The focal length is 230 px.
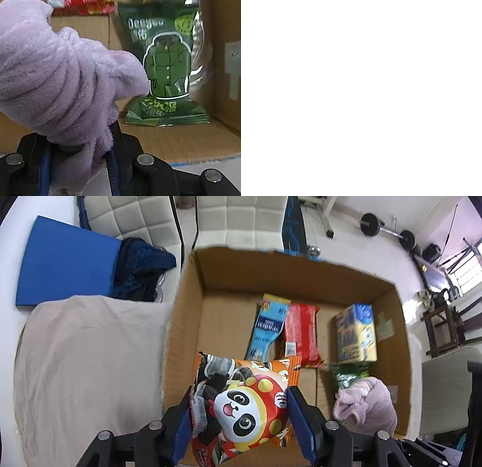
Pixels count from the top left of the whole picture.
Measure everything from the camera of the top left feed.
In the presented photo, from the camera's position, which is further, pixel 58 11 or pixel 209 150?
pixel 58 11

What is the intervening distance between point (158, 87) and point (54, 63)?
13.5 centimetres

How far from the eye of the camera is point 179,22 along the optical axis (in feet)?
0.631

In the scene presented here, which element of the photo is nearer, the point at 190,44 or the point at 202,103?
the point at 190,44

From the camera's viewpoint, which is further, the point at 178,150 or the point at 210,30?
the point at 210,30

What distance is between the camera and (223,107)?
206mm

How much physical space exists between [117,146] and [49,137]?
29 millimetres

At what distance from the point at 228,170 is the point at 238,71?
0.143 metres

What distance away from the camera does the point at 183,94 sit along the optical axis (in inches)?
7.72

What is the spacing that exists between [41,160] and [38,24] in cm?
5.1

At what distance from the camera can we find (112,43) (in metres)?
0.232

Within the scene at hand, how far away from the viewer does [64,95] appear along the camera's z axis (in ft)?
0.255

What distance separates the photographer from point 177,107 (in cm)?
20.2

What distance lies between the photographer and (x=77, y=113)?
8.3 cm

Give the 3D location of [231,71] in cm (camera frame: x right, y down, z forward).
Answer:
(10.3, -1.9, 19.0)

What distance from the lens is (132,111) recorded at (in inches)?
8.60

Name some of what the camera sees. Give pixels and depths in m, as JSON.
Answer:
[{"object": "towel", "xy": [35, 67], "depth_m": 0.070}]

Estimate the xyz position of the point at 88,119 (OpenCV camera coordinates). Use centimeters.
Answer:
(-1.2, 0.8, 8.7)
